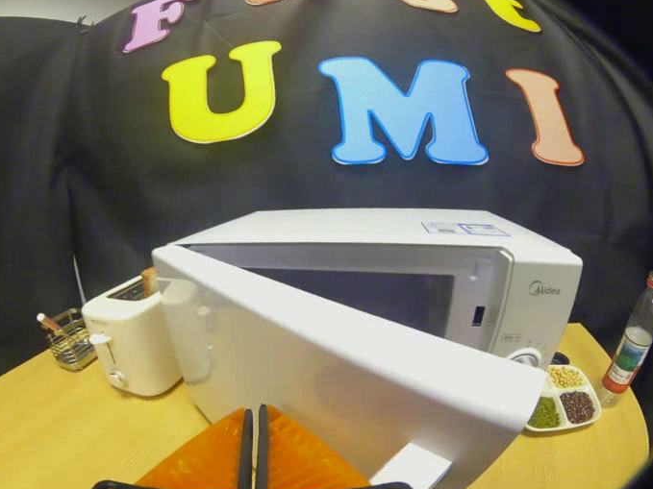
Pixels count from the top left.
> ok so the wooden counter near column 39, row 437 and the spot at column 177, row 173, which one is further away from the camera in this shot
The spot at column 177, row 173 is the farther one.
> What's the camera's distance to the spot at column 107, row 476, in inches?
The depth is 6.5 inches.
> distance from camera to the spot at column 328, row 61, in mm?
605 millimetres, roughly.
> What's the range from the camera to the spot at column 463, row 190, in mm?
It's about 600 millimetres away.
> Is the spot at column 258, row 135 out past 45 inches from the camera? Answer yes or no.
No.
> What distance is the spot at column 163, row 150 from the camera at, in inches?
I'd say 27.8 inches.
